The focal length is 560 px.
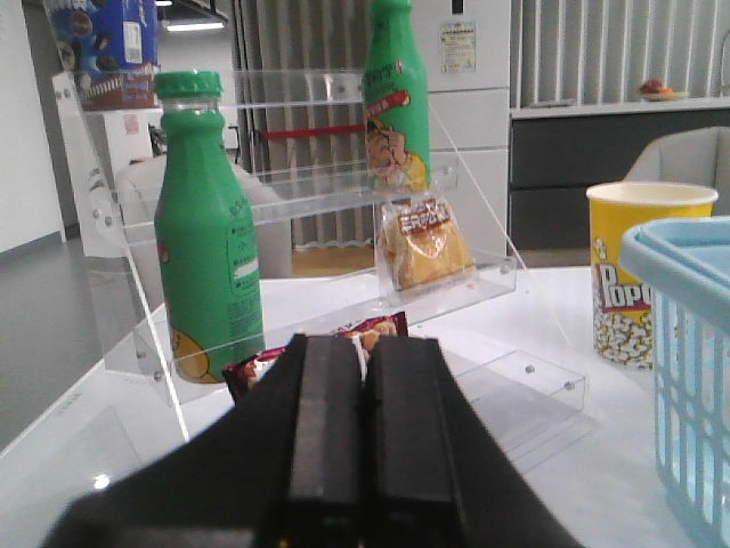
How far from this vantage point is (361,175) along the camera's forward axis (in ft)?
1.735

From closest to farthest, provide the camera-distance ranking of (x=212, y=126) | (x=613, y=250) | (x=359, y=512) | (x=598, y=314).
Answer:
(x=359, y=512)
(x=212, y=126)
(x=613, y=250)
(x=598, y=314)

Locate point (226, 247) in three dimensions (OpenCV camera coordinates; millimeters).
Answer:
(-92, -1, 369)

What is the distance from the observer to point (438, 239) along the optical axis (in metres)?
0.513

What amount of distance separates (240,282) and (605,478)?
1.013ft

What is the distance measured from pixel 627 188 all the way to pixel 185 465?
63.7 centimetres

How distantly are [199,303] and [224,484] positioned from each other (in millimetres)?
320

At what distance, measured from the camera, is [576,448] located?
0.465 metres

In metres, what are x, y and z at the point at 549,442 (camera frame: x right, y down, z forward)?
(0.154, 0.163, 0.474)

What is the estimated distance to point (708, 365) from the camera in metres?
0.324

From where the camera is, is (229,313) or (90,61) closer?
(229,313)

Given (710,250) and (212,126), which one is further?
(710,250)

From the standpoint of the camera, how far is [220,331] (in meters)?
0.380

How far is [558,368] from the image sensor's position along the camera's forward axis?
0.596 meters

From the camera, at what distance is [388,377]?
9.6 cm

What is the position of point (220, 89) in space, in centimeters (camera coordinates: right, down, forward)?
(-9.4, -10.3, 36.5)

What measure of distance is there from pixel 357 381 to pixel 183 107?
30.0cm

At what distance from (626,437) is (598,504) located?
0.095 meters

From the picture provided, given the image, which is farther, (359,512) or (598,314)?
(598,314)

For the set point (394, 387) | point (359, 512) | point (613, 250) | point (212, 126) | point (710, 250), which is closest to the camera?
point (359, 512)

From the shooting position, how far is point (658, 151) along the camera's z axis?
1562mm

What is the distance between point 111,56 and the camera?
0.451 m

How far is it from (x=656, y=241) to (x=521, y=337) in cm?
35.2
